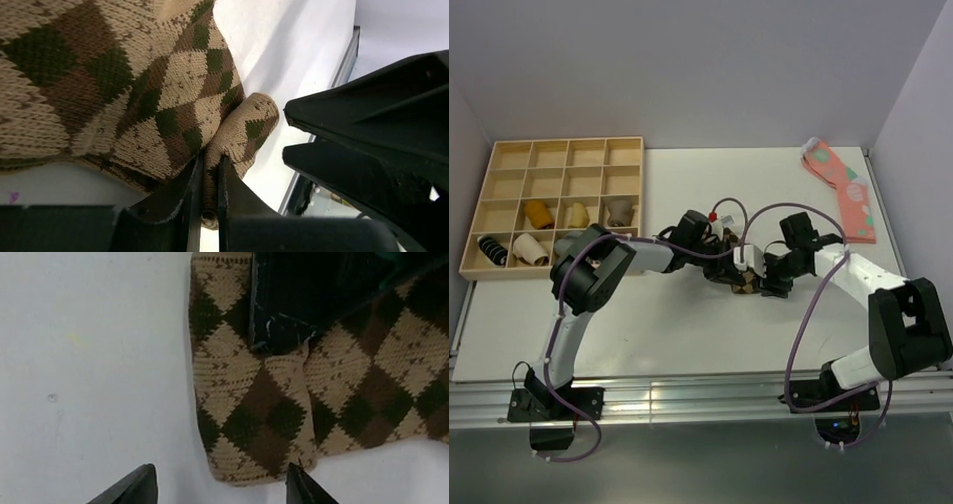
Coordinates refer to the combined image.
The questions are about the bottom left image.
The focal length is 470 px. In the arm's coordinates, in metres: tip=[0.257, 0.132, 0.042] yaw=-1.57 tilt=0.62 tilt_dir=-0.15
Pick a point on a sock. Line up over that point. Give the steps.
Sock: pixel (381, 387)
Where the gripper would land: (217, 459)
Offset right in the picture: about 0.062 m
Offset up in the picture: about 0.023 m
Picture right, in the arm's axes = (cos(yaw), sin(yaw)) = (cos(-1.57), sin(-1.57)) = (0.001, -1.000)
Picture up, in the arm's axes = (-sin(yaw), cos(yaw)) = (1.000, 0.001)
Move = offset right * picture right + offset up * picture up = 0.062 * (0.001, -1.000) + 0.023 * (1.000, 0.001) = (0.023, -0.062) m
Goal = tip + move = (0.257, 0.132) + (0.023, -0.062) = (0.280, 0.070) m
Distance to move = sqrt(0.023^2 + (-0.062)^2) = 0.066 m
Lined up before moving (within 0.02 m)? 0.066 >= 0.02, so no
